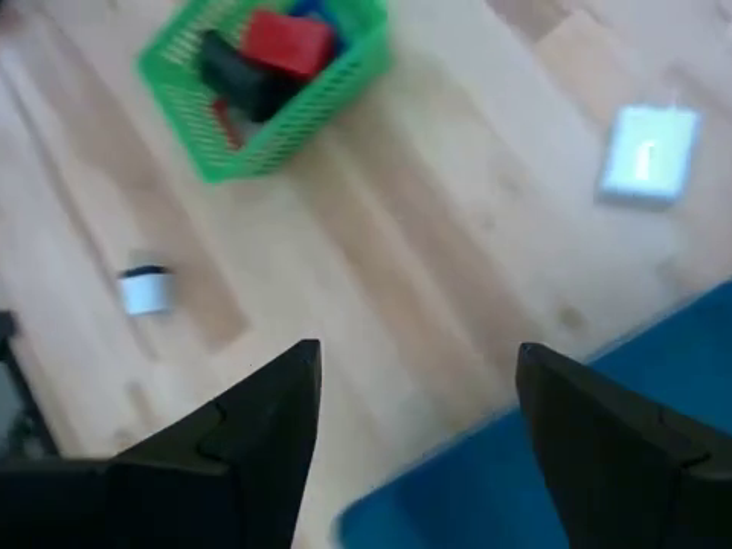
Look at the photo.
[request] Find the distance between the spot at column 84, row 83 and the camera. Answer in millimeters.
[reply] 431
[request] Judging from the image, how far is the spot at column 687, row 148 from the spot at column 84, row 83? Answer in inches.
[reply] 18.0
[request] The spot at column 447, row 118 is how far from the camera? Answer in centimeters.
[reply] 31.6
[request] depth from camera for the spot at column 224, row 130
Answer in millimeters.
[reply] 362
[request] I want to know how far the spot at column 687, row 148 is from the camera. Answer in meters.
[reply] 0.245
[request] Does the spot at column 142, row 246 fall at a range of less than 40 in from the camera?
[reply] Yes
